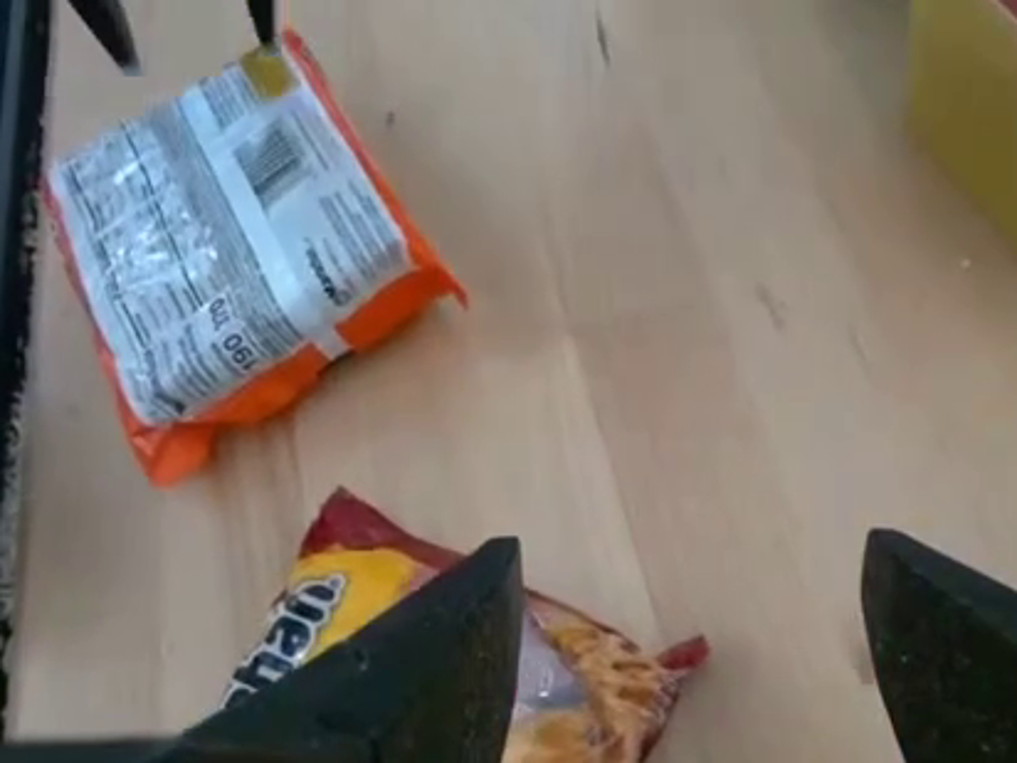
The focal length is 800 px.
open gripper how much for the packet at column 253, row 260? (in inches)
It measures about 3.9 inches.
